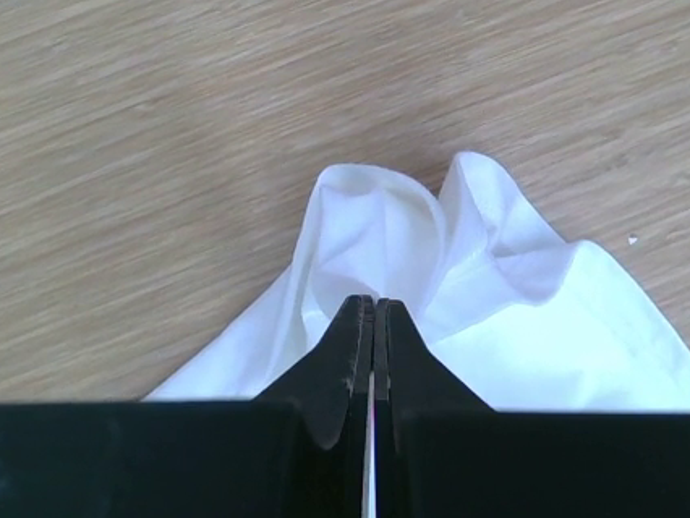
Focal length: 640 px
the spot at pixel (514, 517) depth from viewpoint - 0.031 m.
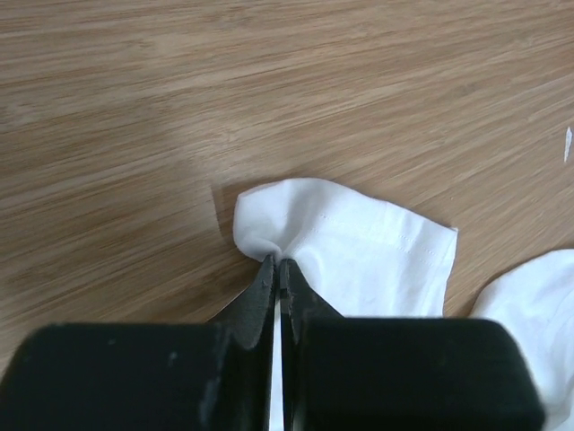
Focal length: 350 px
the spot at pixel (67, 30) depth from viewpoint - 0.099 m.
